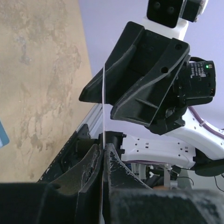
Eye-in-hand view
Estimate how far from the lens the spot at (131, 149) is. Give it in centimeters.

53.5 cm

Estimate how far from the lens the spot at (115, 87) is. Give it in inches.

8.9 in

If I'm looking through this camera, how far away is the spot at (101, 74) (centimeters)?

19.4 cm

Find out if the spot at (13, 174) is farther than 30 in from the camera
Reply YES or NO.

NO

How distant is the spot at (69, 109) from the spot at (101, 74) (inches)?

16.2 in

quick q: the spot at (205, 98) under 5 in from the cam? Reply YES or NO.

NO

